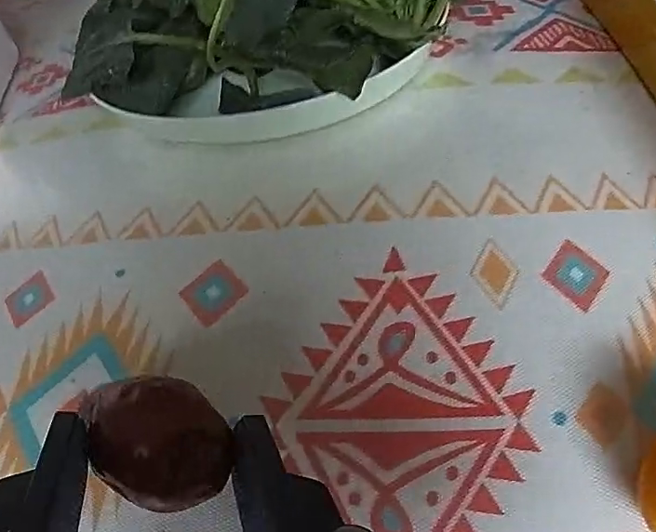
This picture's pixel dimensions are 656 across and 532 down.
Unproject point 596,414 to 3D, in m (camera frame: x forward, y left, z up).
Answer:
(0.137, -0.074, -0.037)

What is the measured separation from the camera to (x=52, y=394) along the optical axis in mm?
159

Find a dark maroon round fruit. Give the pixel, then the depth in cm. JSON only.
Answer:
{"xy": [163, 440], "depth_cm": 10.1}

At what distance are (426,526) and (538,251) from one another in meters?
0.089

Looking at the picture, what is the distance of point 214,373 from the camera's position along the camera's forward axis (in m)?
0.158

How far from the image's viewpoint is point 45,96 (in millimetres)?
280

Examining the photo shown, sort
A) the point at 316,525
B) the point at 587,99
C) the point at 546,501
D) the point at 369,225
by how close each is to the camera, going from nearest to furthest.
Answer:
the point at 316,525 < the point at 546,501 < the point at 369,225 < the point at 587,99

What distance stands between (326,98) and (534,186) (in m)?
0.079

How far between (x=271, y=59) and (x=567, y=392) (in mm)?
138

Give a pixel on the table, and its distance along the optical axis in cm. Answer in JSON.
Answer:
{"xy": [70, 161], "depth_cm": 23.5}

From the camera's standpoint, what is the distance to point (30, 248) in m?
0.202

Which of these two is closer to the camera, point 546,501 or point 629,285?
point 546,501

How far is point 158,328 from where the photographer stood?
0.560ft

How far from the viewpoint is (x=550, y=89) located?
0.719 ft

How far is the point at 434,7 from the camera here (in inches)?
8.06

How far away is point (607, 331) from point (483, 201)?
6.0 cm

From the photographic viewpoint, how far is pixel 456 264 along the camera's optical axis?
0.565 feet

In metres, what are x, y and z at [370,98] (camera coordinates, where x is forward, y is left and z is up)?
(0.213, -0.019, 0.063)

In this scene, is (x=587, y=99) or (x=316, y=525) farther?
(x=587, y=99)
